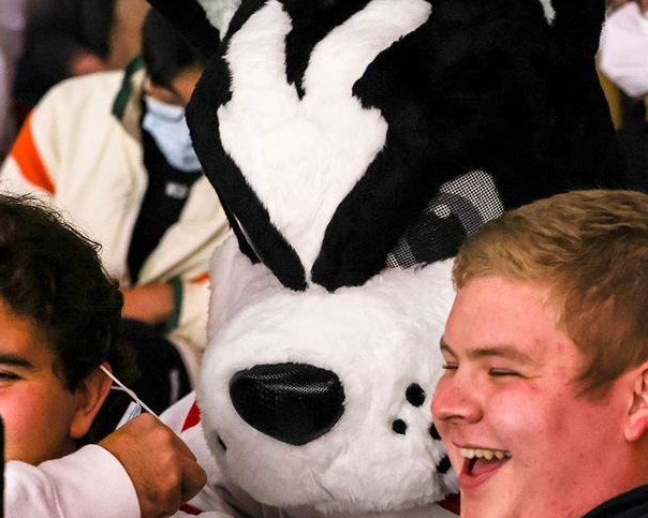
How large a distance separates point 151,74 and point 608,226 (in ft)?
6.78

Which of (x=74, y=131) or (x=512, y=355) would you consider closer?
(x=512, y=355)

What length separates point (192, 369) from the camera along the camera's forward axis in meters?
3.02

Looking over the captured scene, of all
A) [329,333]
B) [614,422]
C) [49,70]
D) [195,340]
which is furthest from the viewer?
[49,70]

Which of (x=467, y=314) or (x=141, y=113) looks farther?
(x=141, y=113)

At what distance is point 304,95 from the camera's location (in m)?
1.78

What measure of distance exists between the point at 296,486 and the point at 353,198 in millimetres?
310

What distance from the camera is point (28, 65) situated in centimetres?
509

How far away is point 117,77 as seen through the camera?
359cm

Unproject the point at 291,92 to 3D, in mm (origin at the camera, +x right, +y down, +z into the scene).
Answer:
(-36, -184, 1787)

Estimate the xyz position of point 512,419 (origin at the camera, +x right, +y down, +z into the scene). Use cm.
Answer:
(16, 14, 139)

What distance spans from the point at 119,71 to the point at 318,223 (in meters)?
2.08

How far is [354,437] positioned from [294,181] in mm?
293

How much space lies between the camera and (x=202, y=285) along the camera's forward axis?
3293mm

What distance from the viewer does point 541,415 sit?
4.51 feet

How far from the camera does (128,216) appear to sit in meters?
3.41

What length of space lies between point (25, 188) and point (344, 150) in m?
1.88

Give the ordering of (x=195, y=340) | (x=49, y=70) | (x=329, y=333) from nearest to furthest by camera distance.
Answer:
(x=329, y=333)
(x=195, y=340)
(x=49, y=70)

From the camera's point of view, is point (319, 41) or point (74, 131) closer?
point (319, 41)

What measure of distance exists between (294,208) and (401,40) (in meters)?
0.22

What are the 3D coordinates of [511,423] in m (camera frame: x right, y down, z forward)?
(0.16, 0.14, 1.39)

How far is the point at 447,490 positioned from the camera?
5.55 ft

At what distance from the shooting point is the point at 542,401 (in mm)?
1378
